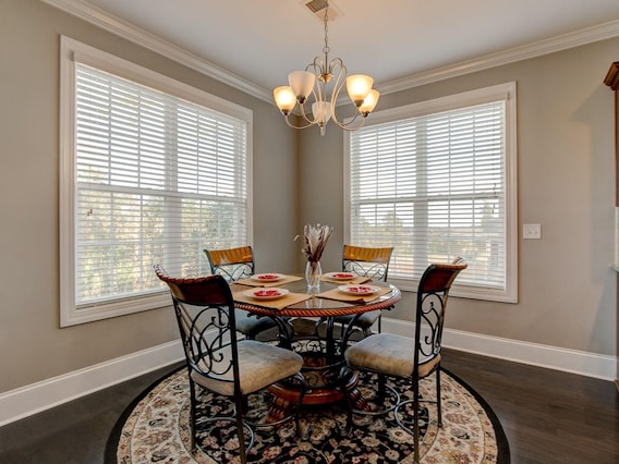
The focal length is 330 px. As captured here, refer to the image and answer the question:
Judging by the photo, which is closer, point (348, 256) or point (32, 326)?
point (32, 326)

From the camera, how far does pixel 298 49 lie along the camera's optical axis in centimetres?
303

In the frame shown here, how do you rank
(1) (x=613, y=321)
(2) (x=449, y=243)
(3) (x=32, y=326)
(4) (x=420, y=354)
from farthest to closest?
(2) (x=449, y=243) → (1) (x=613, y=321) → (3) (x=32, y=326) → (4) (x=420, y=354)

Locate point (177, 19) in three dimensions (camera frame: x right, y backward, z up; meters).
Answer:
(-1.04, -2.60, 1.67)

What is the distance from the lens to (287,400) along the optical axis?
2105 millimetres

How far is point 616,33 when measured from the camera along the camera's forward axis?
2624 millimetres

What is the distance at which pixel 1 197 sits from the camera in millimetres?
2113

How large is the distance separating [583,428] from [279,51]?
142 inches

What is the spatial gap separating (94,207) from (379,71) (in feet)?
9.71

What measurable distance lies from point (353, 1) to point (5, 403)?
3534 millimetres

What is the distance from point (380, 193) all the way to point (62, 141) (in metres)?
3.00

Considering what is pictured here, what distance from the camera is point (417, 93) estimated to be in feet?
11.8

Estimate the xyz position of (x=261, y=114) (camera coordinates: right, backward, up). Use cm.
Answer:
(-58, -398, 140)

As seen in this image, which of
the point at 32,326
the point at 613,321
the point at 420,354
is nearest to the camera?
the point at 420,354

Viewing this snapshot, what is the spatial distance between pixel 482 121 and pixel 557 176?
2.78ft

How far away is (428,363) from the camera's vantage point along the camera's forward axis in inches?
73.4

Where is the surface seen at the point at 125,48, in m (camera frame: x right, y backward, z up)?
(-1.50, -2.73, 1.51)

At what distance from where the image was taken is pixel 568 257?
2832 mm

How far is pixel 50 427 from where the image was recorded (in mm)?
2046

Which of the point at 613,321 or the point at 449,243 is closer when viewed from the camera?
the point at 613,321

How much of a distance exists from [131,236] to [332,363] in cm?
193

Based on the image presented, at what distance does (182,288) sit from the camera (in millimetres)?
1515

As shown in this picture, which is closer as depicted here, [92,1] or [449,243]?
[92,1]
